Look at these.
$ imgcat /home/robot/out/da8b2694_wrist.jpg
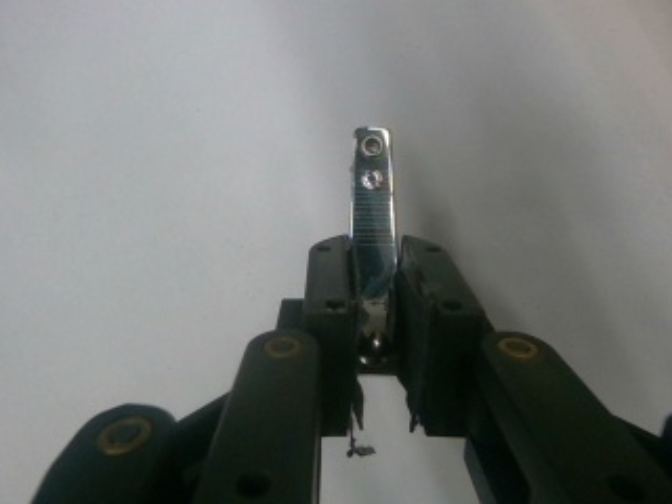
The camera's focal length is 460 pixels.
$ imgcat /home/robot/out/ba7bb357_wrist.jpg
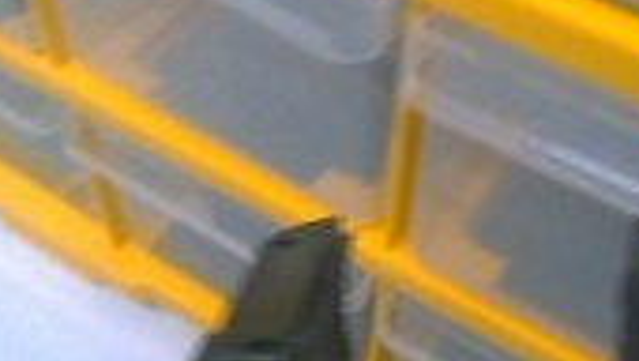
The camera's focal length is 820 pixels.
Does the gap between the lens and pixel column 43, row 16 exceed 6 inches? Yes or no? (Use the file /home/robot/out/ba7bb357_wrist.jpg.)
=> yes
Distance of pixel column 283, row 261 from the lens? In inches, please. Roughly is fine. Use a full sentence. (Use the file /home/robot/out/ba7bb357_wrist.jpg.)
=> The distance between the lens and pixel column 283, row 261 is 4 inches.
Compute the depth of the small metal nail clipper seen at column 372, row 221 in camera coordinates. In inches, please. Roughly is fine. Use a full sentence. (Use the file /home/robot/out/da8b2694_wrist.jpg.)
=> The small metal nail clipper seen at column 372, row 221 lies at roughly 4 inches from the camera.
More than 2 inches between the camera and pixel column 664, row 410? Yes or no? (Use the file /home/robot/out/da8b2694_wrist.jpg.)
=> yes
